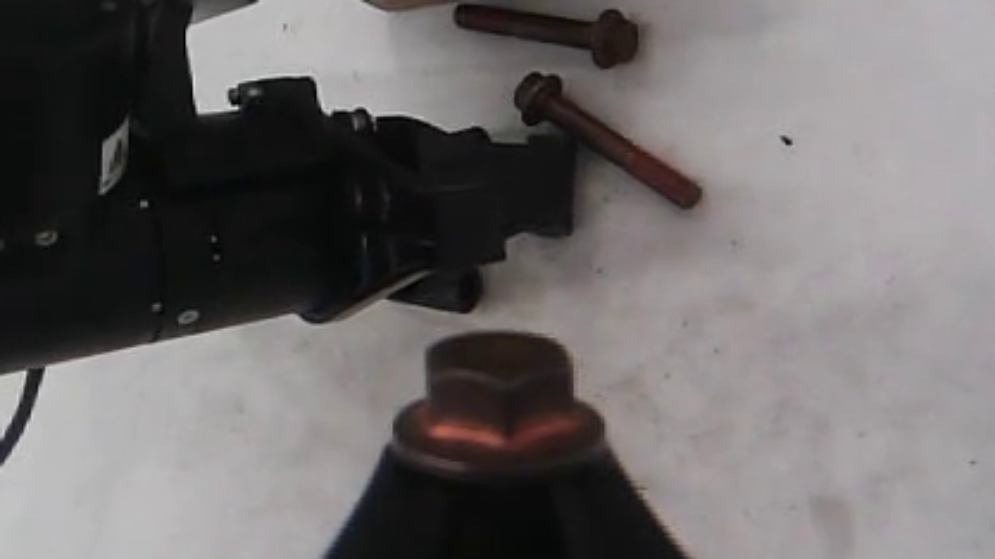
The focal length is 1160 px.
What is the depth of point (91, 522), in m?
0.485
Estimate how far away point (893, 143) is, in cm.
35.7
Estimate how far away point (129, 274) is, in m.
0.299
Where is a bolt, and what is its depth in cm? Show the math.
Location: (541, 96)
Edge pixels: (520, 89), (702, 188)
Apparent size = sqrt((702 - 520)^2 + (188 - 89)^2) = 207 px
Actual size ≈ 7.2 cm
Depth = focal length * actual size / apparent size = 1160 * 7.2 / 207 = 40.3 cm
